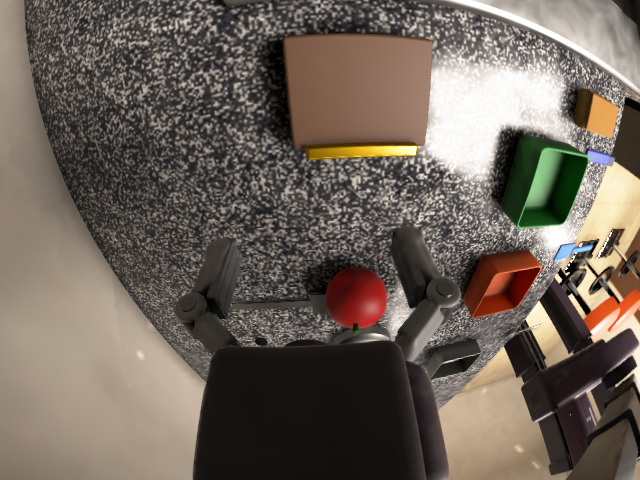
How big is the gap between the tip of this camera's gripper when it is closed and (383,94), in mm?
132

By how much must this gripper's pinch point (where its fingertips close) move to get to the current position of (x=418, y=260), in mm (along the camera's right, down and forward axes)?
(40, 6, -23)

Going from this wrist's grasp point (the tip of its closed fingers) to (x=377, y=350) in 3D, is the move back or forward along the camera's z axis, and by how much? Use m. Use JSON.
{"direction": "back", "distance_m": 0.083}

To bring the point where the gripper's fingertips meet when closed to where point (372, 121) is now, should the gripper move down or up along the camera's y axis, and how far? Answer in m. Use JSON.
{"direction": "up", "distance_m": 0.093}

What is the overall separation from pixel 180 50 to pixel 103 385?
40.9 cm

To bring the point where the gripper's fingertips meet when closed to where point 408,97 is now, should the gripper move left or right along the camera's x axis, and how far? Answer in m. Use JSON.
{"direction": "right", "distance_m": 0.070}

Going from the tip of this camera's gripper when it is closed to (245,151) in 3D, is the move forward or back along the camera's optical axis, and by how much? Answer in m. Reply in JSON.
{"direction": "forward", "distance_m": 0.104}

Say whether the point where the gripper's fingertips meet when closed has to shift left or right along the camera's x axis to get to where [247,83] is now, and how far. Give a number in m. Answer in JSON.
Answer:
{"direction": "left", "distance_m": 0.057}

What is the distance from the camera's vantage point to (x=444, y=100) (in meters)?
0.197

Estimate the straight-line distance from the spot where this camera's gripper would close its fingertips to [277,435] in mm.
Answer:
95

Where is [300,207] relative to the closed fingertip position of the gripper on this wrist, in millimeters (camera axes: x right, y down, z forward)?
(-17, -34, 144)

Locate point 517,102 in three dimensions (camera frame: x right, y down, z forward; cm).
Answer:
(20.0, -13.9, 19.1)

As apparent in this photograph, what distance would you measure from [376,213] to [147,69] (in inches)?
10.45

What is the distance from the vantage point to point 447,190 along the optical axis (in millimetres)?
256

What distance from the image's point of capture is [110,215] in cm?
25.3

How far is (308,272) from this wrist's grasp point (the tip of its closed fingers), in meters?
0.205

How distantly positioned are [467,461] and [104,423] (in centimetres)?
497.2

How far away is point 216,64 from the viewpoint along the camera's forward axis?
0.172 m

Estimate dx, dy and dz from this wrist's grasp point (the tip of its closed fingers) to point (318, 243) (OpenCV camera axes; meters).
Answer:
(0.001, 0.002, 0.173)

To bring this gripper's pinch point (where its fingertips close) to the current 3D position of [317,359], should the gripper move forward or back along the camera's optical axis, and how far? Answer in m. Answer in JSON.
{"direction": "back", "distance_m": 0.083}
